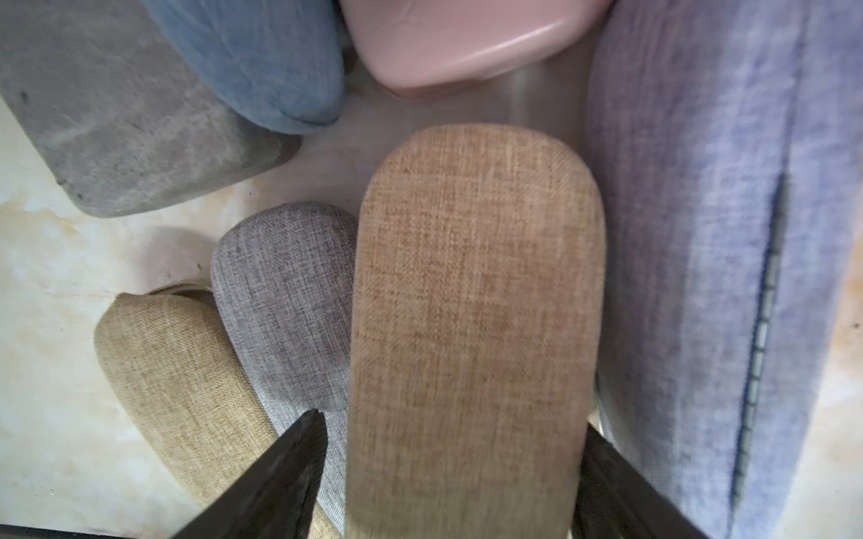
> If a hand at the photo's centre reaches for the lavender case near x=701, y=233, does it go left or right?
right
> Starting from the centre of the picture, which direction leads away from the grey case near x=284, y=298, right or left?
right
